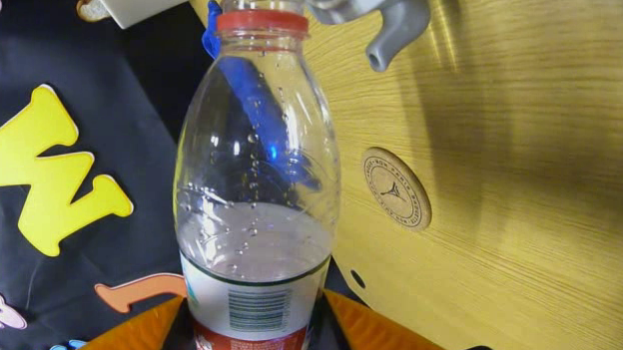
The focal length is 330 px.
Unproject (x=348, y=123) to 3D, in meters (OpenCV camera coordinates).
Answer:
(0.040, -0.061, 0.331)

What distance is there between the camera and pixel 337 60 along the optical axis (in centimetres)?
27.1

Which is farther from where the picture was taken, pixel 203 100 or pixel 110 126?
pixel 110 126

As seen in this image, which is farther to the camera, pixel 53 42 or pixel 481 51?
pixel 53 42

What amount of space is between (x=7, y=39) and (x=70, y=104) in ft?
0.867

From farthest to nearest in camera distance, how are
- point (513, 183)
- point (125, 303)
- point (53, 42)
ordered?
point (125, 303)
point (53, 42)
point (513, 183)

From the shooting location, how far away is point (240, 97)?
3.41 inches

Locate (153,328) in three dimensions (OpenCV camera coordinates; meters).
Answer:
(-0.057, 0.068, 0.098)

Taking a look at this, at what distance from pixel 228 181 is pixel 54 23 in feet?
2.319

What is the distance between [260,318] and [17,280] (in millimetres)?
870

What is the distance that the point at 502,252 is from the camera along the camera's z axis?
0.704 feet

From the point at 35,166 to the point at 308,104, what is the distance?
0.687 meters

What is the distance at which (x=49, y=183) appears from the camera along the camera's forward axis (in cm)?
49.9

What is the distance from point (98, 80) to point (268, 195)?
2.018ft

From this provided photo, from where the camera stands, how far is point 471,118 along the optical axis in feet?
0.590

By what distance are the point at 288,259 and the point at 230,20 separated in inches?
3.38

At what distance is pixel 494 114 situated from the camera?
16.1 cm

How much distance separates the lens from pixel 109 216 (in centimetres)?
56.5

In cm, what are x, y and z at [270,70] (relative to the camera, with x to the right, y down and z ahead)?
(-1.1, -3.5, 8.9)

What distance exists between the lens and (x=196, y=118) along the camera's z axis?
0.090 meters

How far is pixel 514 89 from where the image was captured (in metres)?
0.137

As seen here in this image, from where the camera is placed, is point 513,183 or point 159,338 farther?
point 513,183

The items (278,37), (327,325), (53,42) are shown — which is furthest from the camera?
(53,42)
